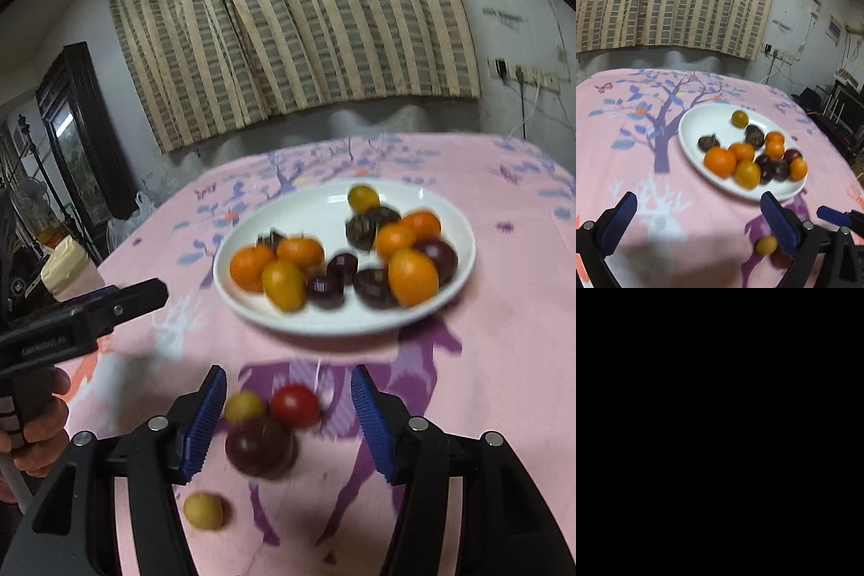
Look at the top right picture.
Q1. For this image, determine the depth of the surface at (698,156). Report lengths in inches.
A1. Around 9.4 in.

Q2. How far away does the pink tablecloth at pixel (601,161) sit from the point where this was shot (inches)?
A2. 7.0 in or so.

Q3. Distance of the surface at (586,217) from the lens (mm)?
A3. Somewhere near 113 mm.

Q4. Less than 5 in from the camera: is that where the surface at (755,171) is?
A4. No.

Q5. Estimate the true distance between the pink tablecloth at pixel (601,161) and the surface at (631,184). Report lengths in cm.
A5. Roughly 6.7 cm.

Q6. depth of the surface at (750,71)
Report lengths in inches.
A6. That's 43.3 in.

